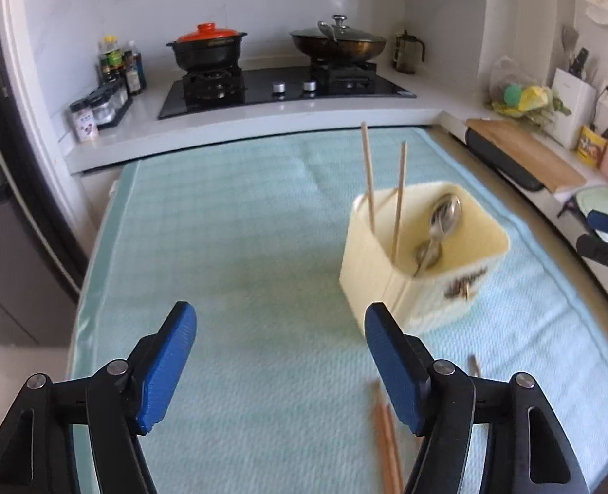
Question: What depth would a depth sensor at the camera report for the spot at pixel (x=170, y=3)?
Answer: 751 millimeters

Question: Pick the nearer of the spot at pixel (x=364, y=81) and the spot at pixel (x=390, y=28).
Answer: The spot at pixel (x=364, y=81)

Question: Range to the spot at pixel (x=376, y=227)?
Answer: 353 millimeters

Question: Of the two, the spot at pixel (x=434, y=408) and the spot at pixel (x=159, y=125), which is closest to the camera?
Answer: The spot at pixel (x=434, y=408)

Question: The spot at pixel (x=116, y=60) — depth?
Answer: 729 millimeters

